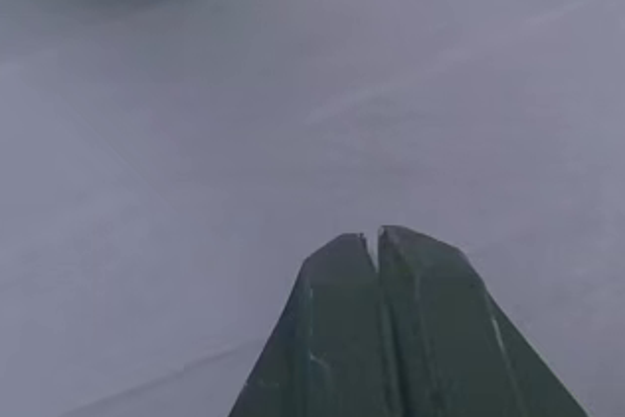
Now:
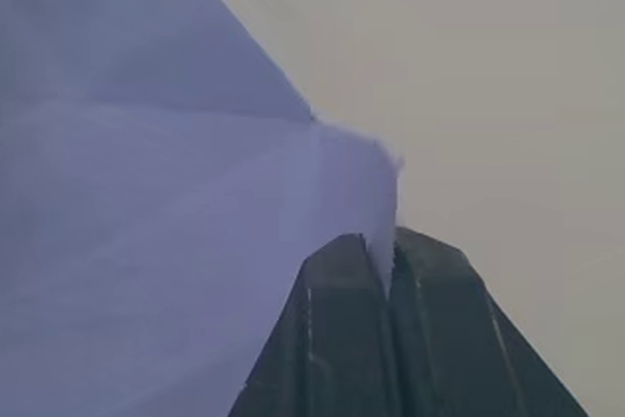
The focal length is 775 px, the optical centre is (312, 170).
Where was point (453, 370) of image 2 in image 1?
on the gripper
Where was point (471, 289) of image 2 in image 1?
on the gripper
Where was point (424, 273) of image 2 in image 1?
on the gripper
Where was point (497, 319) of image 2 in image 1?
on the gripper
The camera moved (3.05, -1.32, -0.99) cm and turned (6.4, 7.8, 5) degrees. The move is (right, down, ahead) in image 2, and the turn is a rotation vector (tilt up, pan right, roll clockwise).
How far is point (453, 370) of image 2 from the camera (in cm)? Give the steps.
In image 1: it moves with the camera, so can't triangulate
Estimated depth ~ 6.5 cm
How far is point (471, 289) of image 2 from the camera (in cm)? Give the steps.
In image 1: it moves with the camera, so can't triangulate
Estimated depth ~ 7.4 cm
